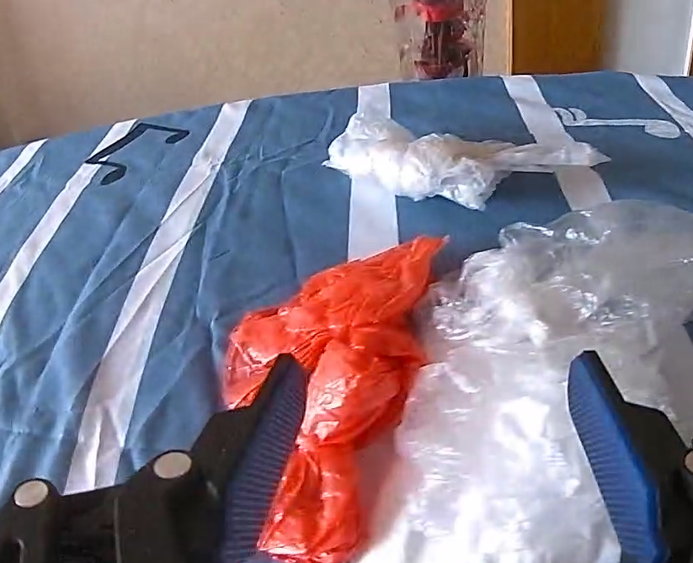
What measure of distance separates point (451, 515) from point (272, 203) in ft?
0.789

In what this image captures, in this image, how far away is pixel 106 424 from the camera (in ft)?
0.725

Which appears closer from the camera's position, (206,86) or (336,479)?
(336,479)

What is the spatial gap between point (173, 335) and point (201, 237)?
0.079 m

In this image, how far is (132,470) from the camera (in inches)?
7.96

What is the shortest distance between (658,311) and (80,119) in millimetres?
1043

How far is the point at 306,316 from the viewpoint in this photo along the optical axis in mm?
223

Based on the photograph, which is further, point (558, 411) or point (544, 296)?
point (544, 296)

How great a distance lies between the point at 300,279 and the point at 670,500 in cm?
22.6

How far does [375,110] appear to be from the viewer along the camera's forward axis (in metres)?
0.411

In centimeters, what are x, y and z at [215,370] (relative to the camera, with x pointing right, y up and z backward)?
(-6.3, -4.2, -23.7)

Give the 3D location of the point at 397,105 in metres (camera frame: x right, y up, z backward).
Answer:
(0.040, 0.147, -0.415)

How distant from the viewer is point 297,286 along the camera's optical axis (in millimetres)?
270

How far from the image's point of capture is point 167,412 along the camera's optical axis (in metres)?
0.223

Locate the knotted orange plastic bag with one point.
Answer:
[342, 361]

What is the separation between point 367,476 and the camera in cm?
17.5

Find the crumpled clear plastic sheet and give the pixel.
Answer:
(527,403)

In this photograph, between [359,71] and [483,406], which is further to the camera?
[359,71]

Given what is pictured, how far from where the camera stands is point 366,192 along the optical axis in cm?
32.4
